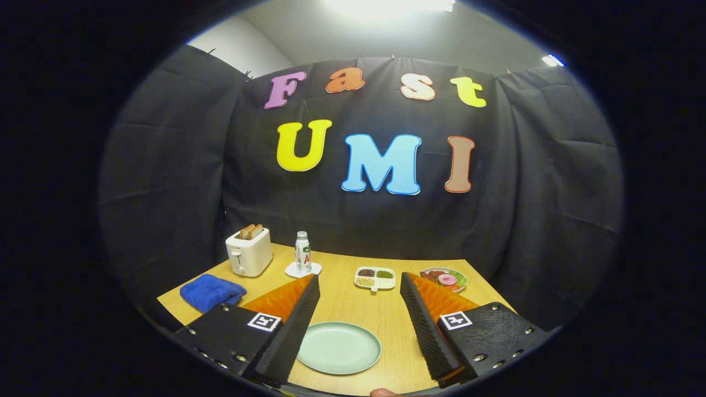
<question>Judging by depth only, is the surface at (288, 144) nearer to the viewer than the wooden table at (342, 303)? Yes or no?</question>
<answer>No.</answer>
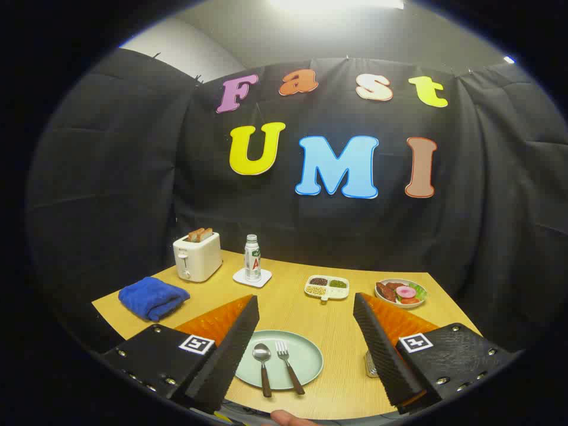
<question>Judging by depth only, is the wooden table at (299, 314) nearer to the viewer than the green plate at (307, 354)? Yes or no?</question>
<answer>No.</answer>
